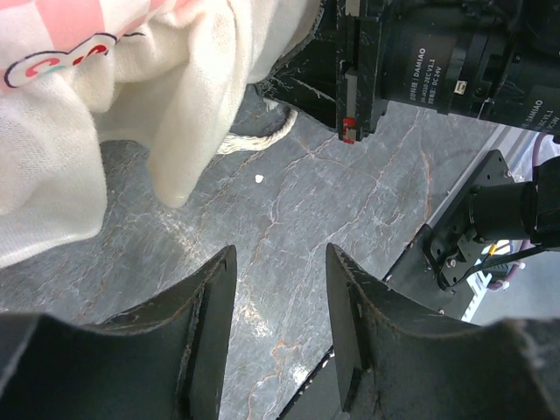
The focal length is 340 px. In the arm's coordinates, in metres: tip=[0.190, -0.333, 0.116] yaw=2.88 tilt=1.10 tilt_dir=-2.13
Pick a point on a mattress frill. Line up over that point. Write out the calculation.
Mattress frill: pixel (88, 105)
Spot straight below the gripper: (204, 259)
Offset right in the picture ≈ -0.076 m
Offset up in the picture ≈ 0.053 m
Picture right, in the arm's axes = (cos(yaw), sin(yaw)) = (cos(2.88), sin(2.88)) = (-0.966, 0.259)
Picture up, in the arm's axes = (-sin(yaw), cos(yaw)) = (-0.259, -0.966)
Move = offset right · picture right + offset up · picture up = -0.076 · (-0.966, 0.259) + 0.053 · (-0.259, -0.966) = (0.060, -0.071) m
Goal = tip + move = (0.190, -0.333) + (0.060, -0.071) = (0.250, -0.404) m
Length of the move = √(0.060² + (-0.071)²) = 0.093 m
Lined up already (within 0.02 m)? 0.093 ≥ 0.02, so no
